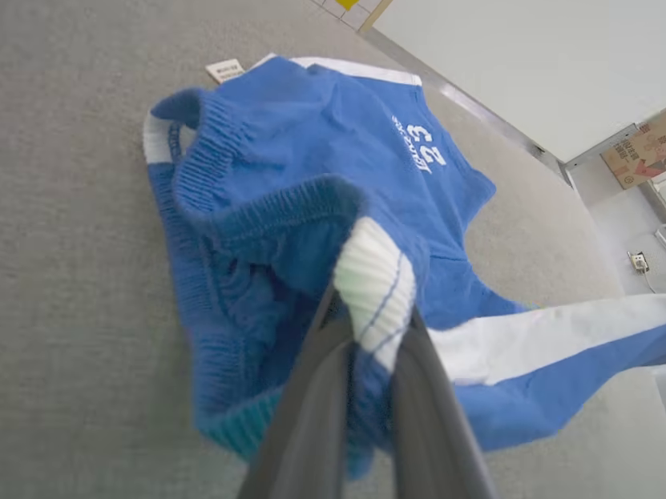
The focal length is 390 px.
Any idea how far the surface at (627,25) is from the surface at (194,92)? Give it in centimeters. 140.2cm
Tell me the depth offset from the surface at (8,316) to the surface at (194,92). Give it in centimeters. 4.3cm
Is the surface at (544,110) further away from the camera than the surface at (183,79)? Reply YES or NO. YES
What is the distance between the camera and the surface at (631,7)? Give it in centimeters. 101.3cm
